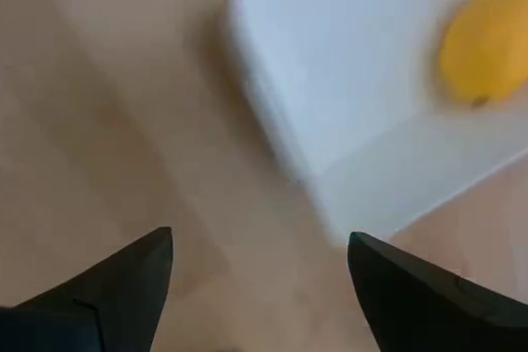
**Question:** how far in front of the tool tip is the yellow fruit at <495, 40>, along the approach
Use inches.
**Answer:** 4.0

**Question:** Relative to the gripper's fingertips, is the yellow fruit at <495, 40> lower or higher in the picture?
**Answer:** higher

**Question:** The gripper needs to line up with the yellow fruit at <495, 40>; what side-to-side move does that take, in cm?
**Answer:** right by 13.3

